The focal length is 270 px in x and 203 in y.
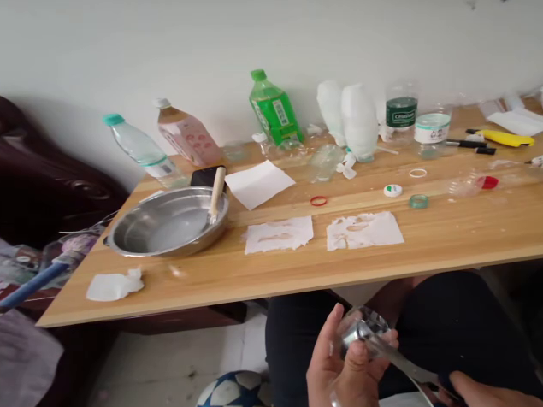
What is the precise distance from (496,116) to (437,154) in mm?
202

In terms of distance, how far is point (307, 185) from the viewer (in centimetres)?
54.8

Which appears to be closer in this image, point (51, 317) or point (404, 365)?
point (404, 365)

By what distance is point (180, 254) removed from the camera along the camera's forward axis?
1.504ft

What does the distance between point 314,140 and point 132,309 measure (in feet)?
1.903

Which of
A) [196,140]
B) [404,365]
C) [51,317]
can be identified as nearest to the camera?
[404,365]

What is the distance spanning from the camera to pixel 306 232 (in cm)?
44.3

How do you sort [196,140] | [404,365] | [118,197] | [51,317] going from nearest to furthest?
1. [404,365]
2. [51,317]
3. [196,140]
4. [118,197]

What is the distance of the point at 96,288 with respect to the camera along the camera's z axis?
444mm

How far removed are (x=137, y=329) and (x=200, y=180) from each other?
0.850 metres

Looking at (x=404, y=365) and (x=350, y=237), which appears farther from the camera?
(x=350, y=237)

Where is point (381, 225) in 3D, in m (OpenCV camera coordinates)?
(0.175, 0.045, 0.406)

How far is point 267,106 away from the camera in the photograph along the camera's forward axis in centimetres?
61.3

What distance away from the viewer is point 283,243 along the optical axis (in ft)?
1.448

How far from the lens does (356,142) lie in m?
0.523

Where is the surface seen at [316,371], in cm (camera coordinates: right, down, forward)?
(4.2, 21.5, 24.2)

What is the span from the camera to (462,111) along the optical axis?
24.35 inches

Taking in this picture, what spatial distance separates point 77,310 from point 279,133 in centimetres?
56.3

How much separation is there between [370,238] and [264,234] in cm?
18.1

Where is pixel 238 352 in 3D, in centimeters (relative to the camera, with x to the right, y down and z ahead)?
(-11.7, 71.7, 97.7)

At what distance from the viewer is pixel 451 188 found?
0.413 m

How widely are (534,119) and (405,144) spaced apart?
278 mm

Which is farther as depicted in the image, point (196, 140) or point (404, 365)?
point (196, 140)
